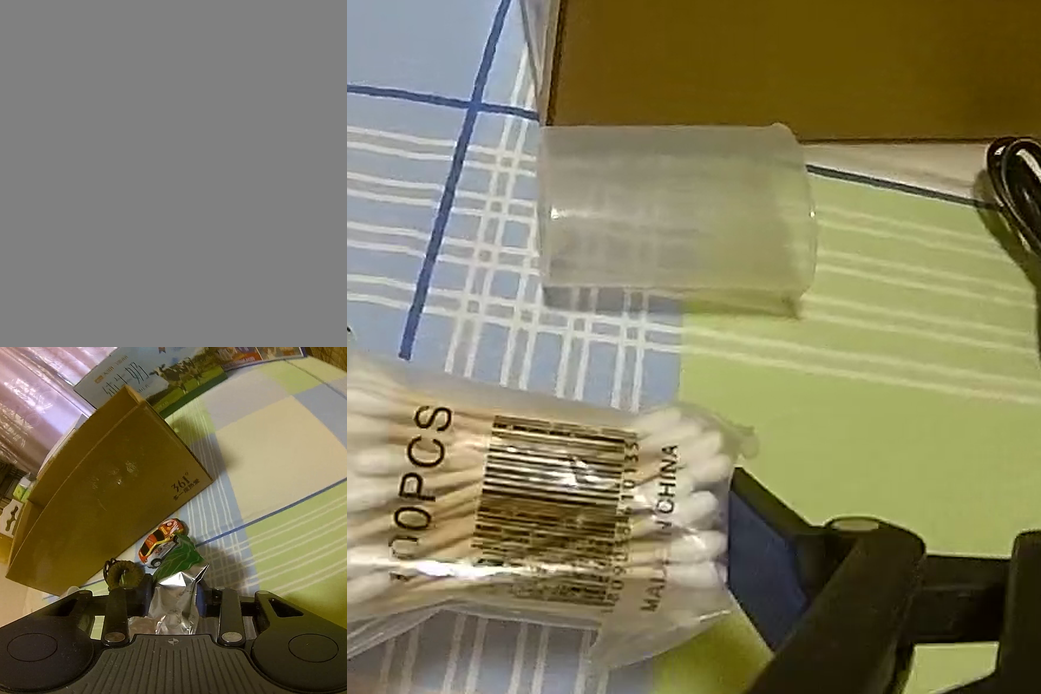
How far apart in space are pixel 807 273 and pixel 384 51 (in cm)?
15.3

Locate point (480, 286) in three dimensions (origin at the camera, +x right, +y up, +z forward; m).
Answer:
(-0.057, 0.016, 0.232)

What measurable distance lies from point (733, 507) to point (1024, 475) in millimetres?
139

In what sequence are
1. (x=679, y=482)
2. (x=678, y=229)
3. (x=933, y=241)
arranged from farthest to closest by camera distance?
(x=933, y=241)
(x=678, y=229)
(x=679, y=482)

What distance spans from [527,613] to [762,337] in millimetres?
129

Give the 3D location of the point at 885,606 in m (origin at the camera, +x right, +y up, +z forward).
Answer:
(0.021, -0.027, 0.088)

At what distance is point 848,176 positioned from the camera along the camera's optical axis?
28.2 centimetres

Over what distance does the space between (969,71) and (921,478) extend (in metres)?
0.126

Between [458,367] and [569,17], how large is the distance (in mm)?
94

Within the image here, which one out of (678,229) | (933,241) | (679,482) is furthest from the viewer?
(933,241)

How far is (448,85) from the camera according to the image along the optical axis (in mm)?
261

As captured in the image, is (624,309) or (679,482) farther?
(624,309)

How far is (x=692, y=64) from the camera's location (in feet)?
0.768

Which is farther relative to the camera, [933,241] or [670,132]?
[933,241]

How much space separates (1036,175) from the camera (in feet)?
0.916

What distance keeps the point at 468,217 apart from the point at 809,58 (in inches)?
4.25

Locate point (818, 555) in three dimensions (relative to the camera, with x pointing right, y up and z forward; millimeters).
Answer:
(17, -27, 112)

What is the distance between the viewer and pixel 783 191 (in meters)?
0.233

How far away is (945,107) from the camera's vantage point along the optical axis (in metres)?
0.277

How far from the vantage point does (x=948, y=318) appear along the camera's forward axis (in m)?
0.264

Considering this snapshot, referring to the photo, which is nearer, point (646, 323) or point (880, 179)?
point (646, 323)

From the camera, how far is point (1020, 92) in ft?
0.908

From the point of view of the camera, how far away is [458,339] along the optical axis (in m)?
0.223
